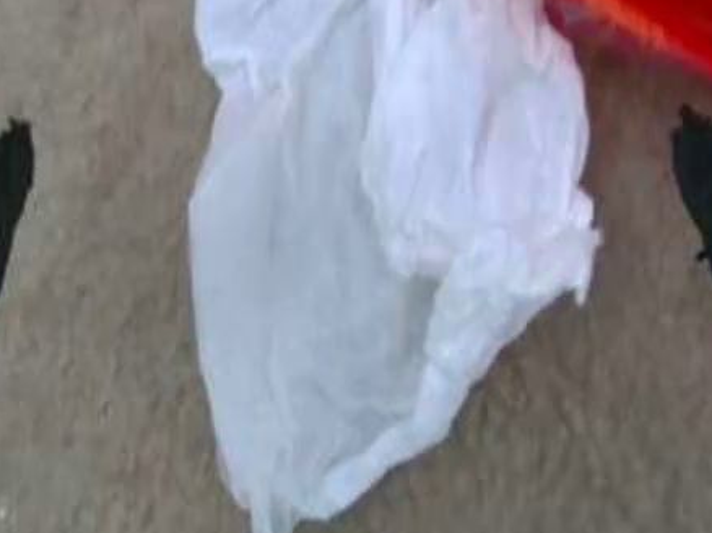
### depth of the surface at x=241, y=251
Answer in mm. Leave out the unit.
160

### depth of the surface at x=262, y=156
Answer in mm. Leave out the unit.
163

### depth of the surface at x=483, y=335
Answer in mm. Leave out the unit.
146

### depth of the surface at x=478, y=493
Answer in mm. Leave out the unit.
158

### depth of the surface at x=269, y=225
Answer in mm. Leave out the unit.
161

